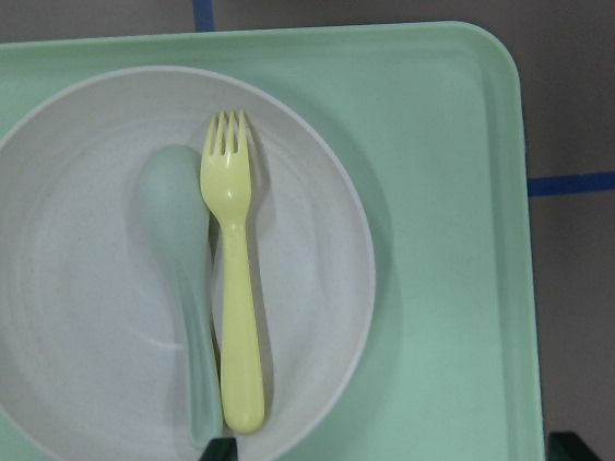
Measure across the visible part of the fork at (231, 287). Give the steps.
Actual size ~ 15.8 cm
Edge pixels: (221, 113), (240, 433)
Apparent size = sqrt((240 - 221)**2 + (433 - 113)**2) = 321 px
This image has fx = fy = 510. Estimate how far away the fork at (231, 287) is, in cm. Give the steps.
Depth = focal length * actual size / apparent size = 510 * 15.8 / 321 = 25.1 cm
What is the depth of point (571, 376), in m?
0.264
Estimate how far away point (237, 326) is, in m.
0.250
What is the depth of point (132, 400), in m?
0.258
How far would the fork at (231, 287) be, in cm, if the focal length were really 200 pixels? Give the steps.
Depth = focal length * actual size / apparent size = 200 * 15.8 / 321 = 9.8 cm
